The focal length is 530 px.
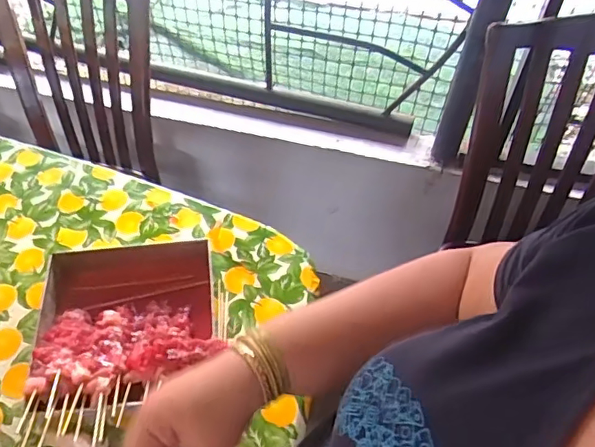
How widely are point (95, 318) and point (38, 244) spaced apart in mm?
179

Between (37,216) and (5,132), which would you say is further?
(5,132)

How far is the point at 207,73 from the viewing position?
1.293 metres

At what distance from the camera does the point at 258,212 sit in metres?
1.435

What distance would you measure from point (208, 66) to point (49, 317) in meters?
0.780

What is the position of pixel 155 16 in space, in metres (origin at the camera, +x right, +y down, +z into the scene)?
(-0.346, -0.507, 1.241)

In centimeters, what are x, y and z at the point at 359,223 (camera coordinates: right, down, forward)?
(15.8, -0.1, 138.9)

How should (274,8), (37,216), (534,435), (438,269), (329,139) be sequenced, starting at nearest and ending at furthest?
(534,435) < (438,269) < (37,216) < (274,8) < (329,139)

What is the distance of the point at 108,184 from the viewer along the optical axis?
0.897 metres

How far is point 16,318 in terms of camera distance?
740mm

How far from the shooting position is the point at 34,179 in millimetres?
901

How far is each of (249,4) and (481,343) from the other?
3.498 feet

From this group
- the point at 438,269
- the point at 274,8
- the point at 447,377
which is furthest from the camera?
the point at 274,8

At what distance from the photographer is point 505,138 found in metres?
1.125

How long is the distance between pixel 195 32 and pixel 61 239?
0.659m

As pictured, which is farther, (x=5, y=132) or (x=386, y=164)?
(x=5, y=132)

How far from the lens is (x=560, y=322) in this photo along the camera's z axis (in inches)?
9.97

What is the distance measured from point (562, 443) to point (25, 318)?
71.9cm

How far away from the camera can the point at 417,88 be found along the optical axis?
1.186 m

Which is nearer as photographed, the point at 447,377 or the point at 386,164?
the point at 447,377

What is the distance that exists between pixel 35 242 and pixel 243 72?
704mm

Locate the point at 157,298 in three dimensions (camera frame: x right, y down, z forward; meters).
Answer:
(-0.205, 0.109, 0.765)

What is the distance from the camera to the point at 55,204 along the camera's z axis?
2.848ft
